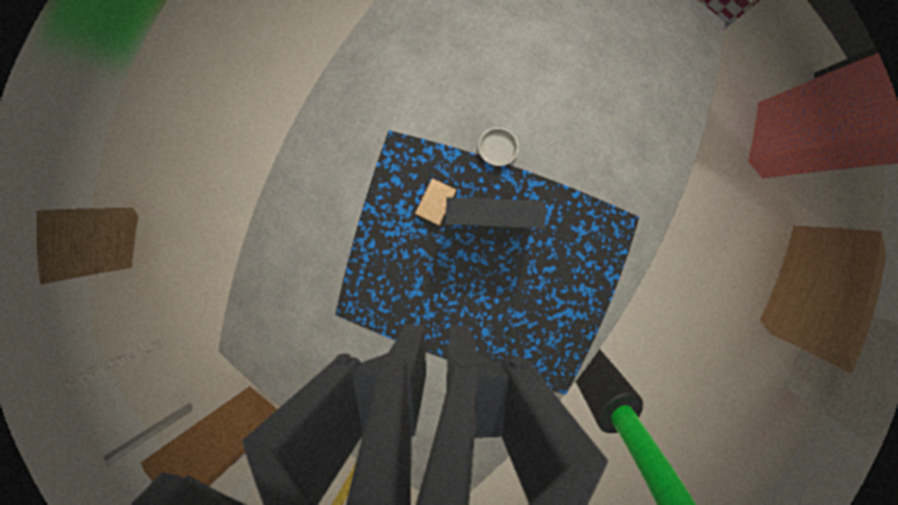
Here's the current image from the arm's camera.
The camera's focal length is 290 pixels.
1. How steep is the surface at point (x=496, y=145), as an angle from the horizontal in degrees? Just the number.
0
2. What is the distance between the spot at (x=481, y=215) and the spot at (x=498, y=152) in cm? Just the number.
13.3
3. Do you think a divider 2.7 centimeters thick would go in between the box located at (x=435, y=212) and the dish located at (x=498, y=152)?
yes
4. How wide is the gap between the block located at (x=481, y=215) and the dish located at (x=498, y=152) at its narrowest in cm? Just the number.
5.3
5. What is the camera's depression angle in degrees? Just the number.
81
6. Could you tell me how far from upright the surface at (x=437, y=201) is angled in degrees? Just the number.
90
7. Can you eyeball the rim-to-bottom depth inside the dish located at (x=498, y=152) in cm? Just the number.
1.0
